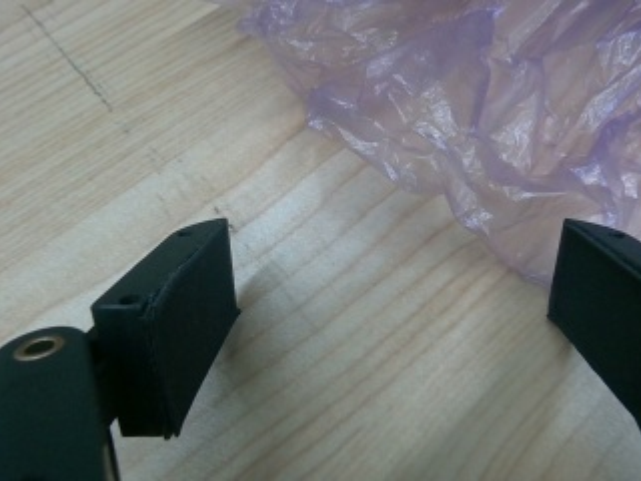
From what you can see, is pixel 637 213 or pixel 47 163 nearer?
pixel 637 213

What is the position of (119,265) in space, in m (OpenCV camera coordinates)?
(-0.052, 0.006, 0.117)

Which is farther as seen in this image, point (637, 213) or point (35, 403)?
point (637, 213)

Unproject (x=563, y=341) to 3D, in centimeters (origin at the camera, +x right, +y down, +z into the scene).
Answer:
(5.7, 2.4, 9.8)

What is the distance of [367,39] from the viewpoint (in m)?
0.141

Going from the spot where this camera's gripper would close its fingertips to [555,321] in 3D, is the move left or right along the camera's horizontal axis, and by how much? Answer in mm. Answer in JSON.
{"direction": "right", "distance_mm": 36}

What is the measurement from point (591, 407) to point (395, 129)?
0.285ft

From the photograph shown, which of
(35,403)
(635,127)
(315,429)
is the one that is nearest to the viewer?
(35,403)

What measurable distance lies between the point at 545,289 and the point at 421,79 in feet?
0.240

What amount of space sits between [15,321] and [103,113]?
0.065 metres

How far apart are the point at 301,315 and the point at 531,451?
2.34 inches

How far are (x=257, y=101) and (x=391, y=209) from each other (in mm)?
55

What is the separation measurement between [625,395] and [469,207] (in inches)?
2.30

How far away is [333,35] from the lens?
143 mm

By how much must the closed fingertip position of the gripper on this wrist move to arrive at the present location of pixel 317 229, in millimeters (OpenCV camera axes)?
(-20, -10, 4)

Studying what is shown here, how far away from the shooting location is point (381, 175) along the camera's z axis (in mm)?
120

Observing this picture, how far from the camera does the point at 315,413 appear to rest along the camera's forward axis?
97 millimetres

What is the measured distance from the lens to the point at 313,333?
0.105m

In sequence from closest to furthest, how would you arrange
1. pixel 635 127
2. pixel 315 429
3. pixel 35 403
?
pixel 35 403 < pixel 315 429 < pixel 635 127

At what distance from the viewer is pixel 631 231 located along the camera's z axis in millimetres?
106

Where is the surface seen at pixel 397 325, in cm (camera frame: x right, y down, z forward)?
(1.9, 2.1, 10.4)

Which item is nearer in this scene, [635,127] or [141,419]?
[141,419]

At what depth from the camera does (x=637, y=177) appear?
0.367ft

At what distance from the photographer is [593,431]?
0.292 ft

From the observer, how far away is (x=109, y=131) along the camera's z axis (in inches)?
5.35

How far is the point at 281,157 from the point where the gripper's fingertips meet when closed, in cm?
4.6

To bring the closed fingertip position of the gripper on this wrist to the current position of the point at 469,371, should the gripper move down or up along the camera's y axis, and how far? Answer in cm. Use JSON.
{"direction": "down", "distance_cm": 2.3}
